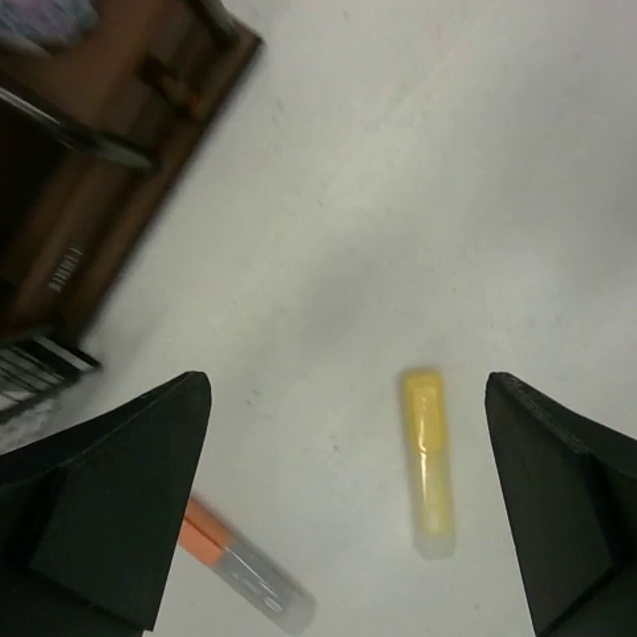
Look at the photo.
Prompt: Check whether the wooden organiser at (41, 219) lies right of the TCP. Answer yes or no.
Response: no

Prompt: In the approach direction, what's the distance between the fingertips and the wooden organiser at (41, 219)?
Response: ~12.6 cm

